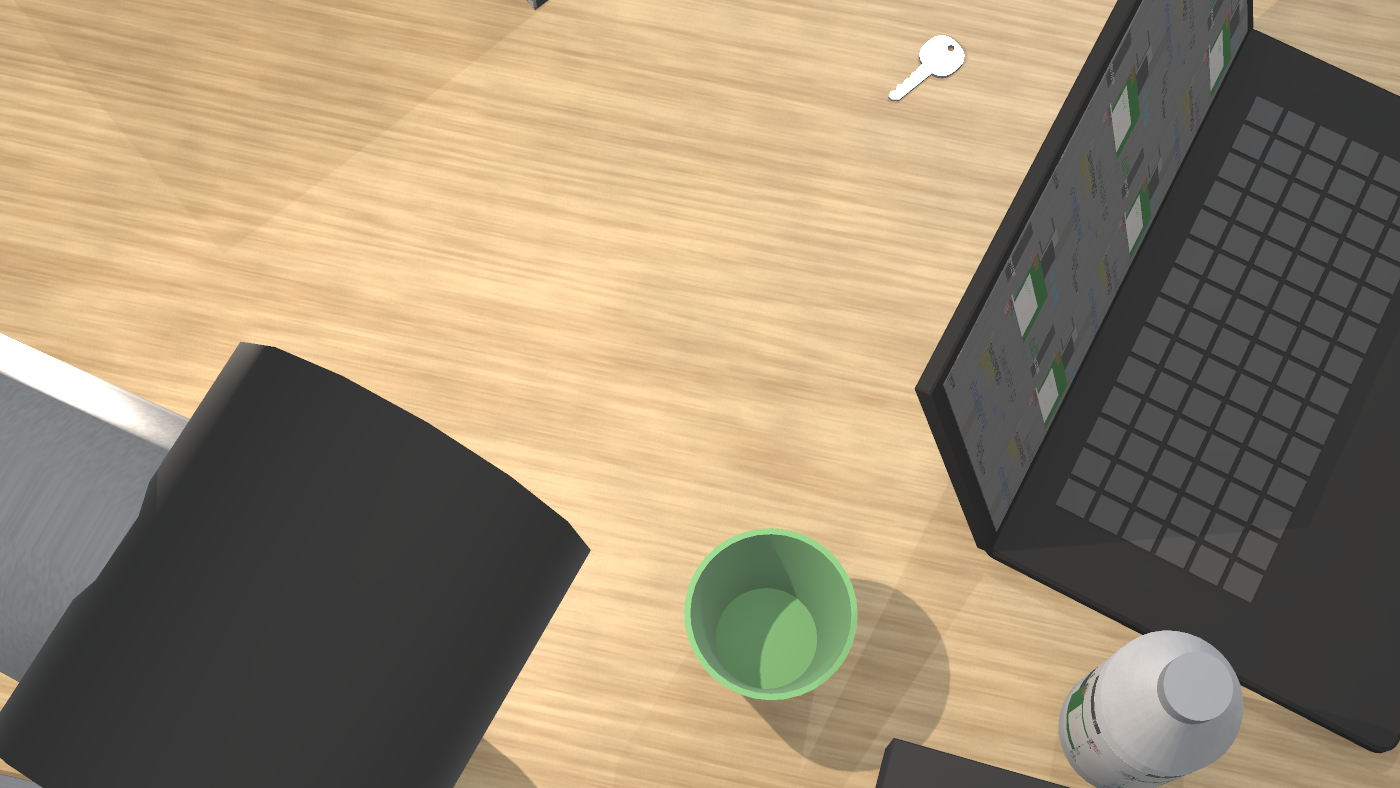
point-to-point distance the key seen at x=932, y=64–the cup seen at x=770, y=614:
327 mm.
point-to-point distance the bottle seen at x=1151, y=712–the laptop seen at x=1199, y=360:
248 mm.
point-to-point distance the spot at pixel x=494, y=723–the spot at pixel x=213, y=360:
251 mm.
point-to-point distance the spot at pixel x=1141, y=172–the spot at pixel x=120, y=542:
707 mm.
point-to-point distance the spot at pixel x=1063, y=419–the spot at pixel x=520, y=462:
289 mm.
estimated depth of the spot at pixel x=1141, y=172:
1012 mm.
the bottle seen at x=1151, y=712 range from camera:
877 mm.
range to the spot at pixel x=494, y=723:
1015 mm.
